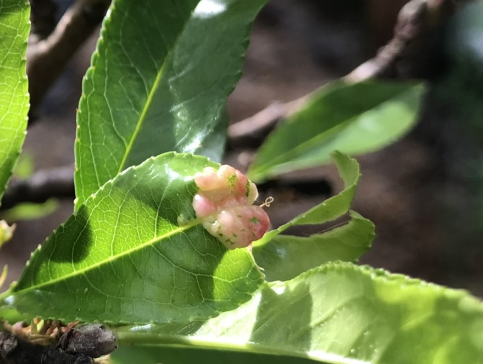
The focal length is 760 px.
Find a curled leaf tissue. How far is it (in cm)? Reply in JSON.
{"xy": [229, 206], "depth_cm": 14.7}
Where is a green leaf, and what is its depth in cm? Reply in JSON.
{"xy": [138, 256], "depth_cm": 15.2}
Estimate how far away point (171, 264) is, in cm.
15.0
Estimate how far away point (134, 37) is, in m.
0.175
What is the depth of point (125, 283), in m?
0.152
